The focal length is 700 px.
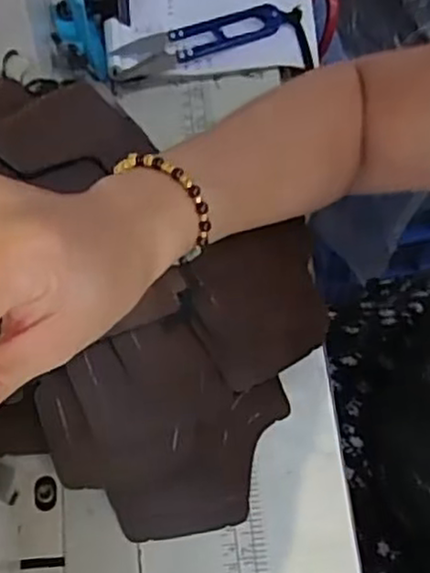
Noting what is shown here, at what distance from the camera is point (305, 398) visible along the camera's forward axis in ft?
1.291

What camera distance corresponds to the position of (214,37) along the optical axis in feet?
1.565

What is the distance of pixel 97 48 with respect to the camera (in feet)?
1.634

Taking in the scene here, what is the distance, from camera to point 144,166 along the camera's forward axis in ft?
1.015

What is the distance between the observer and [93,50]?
49.5 centimetres

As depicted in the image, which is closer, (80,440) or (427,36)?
(80,440)

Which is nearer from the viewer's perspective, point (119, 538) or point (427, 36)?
point (119, 538)

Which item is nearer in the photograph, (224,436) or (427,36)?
(224,436)

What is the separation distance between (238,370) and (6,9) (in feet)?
0.740

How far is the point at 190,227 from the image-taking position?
301 millimetres

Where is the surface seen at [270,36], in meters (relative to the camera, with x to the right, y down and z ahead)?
(0.036, -0.166, 0.483)

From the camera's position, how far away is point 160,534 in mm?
367

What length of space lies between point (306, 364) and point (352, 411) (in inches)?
6.52

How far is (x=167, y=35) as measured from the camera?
0.472 meters

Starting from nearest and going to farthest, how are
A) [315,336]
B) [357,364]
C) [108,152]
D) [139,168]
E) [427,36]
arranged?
[139,168], [108,152], [315,336], [357,364], [427,36]

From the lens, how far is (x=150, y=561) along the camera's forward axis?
1.190 ft

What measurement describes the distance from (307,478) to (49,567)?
145mm

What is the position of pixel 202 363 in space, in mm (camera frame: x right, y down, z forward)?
(-7, 42, 370)

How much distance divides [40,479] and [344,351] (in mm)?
274

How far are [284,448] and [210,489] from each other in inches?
1.89

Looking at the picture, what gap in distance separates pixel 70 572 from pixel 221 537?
0.082 meters

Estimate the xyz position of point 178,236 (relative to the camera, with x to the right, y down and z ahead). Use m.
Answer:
(-0.016, -0.020, 0.294)

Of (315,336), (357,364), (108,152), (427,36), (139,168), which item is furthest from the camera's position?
(427,36)
